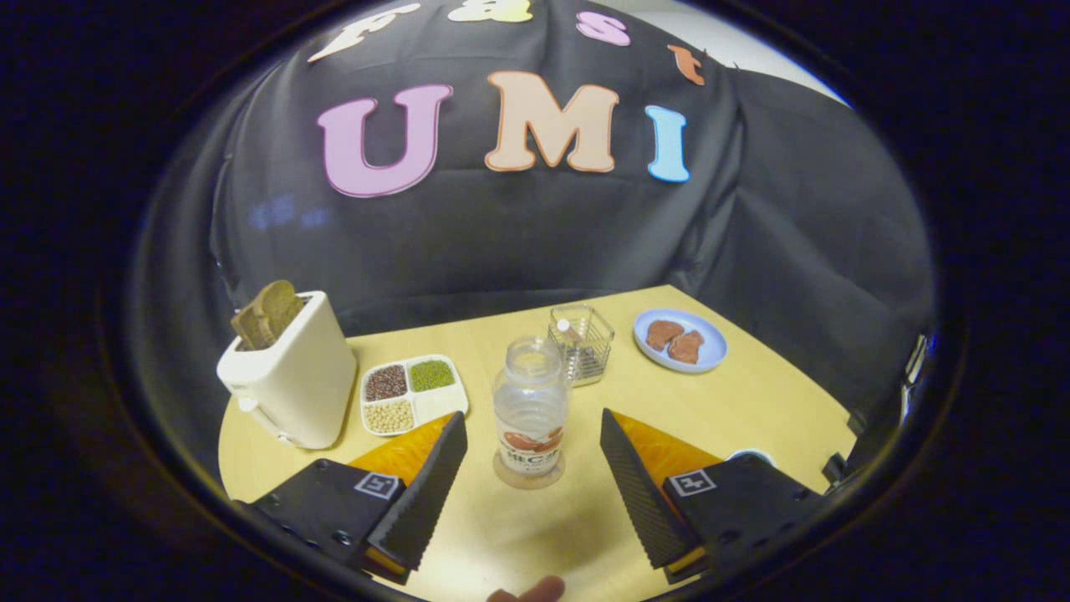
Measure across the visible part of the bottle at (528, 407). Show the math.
Actual size ≈ 5.2 cm
Edge pixels: (494, 407), (568, 407)
Size in pixels = 568 - 494 = 74 px
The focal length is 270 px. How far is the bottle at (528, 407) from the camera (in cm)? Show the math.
Depth = focal length * actual size / size in pixels = 270 * 5.2 / 74 = 19.0 cm
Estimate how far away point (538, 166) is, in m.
0.54
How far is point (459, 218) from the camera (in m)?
0.54
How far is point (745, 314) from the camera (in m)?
0.89
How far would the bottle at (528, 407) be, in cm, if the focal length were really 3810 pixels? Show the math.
Depth = focal length * actual size / size in pixels = 3810 * 5.2 / 74 = 267.7 cm
